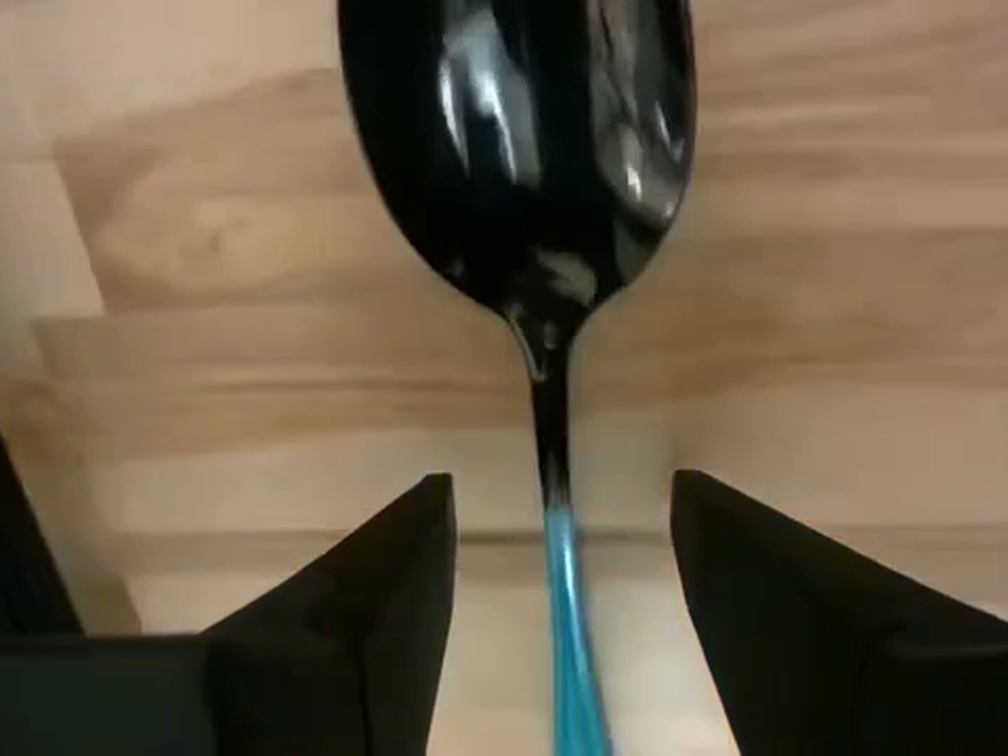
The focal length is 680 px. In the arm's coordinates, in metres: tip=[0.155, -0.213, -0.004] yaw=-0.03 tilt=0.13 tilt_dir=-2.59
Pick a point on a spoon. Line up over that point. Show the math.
Spoon: at (534, 169)
Where the gripper would land: (564, 479)
Offset right in the image ≈ -0.006 m
Offset up in the image ≈ 0.051 m
Image right, in the arm's axes = (cos(yaw), sin(yaw)) = (cos(-0.03), sin(-0.03)) = (1.000, -0.030)
Image up, in the arm's axes = (-sin(yaw), cos(yaw)) = (0.030, 1.000)
Move = offset right * image right + offset up * image up = -0.006 * (1.000, -0.030) + 0.051 * (0.030, 1.000) = (-0.004, 0.051) m
Goal = tip + move = (0.155, -0.213) + (-0.004, 0.051) = (0.151, -0.162) m
Length of the move = sqrt((-0.004)^2 + 0.051^2) = 0.051 m
Already lined up (within 0.02 m)? 0.051 >= 0.02, so no
